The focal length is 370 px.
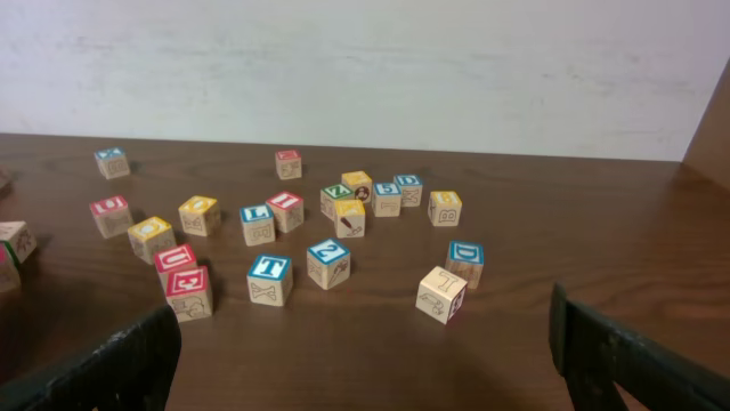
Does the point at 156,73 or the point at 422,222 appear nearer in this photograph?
the point at 422,222

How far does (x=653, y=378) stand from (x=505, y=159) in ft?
1.934

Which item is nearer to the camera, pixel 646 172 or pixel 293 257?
pixel 293 257

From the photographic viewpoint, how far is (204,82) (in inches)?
22.38

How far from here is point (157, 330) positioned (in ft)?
0.276

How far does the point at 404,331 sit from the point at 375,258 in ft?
0.306

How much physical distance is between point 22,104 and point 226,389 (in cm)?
62.3

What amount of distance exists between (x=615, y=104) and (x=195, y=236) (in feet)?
2.145

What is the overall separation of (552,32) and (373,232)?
40.9cm

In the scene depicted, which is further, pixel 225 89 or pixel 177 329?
pixel 225 89

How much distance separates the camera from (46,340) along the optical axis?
0.278 metres

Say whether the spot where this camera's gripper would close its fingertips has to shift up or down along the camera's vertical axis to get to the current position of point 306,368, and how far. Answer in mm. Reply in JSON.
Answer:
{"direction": "down", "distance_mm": 85}

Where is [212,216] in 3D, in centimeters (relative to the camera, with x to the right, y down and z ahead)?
(-16.0, 1.3, 39.8)

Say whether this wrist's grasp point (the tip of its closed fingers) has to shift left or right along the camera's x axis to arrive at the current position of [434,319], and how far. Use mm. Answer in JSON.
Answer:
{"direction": "right", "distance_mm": 62}

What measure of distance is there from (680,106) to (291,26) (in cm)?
63.5

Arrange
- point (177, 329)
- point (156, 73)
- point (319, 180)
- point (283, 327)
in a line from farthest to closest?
point (156, 73) > point (319, 180) > point (283, 327) > point (177, 329)

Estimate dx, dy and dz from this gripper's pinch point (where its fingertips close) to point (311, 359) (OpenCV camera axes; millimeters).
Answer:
(-37, 81, 182)

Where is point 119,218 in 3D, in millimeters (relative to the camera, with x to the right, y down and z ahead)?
(-254, 15, 384)

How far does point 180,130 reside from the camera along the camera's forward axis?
1.988ft

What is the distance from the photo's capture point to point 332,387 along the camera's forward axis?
0.258 m

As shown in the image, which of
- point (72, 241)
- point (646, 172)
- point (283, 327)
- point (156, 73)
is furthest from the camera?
point (646, 172)

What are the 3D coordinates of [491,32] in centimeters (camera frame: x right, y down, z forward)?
(18.9, -25.0, 53.8)

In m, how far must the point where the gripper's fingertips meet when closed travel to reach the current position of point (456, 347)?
0.226

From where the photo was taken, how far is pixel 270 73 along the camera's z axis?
56.3cm

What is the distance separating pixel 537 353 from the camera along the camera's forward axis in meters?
0.291

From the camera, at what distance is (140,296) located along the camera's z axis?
320mm

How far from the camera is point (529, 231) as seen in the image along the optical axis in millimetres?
438
